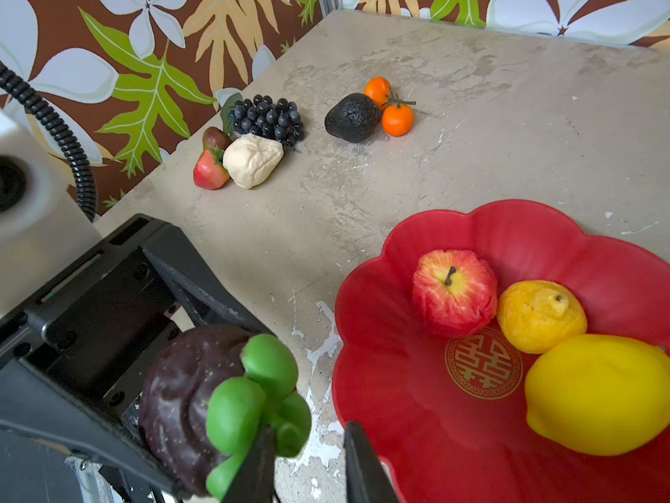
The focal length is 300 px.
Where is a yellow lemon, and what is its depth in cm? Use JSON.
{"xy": [601, 386], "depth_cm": 18.4}
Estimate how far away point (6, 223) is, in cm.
10.0
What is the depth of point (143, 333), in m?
0.167
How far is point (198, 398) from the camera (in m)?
0.100
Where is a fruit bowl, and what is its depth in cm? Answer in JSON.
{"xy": [485, 480], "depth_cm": 21.8}
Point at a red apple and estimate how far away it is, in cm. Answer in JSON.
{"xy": [452, 279], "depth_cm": 24.3}
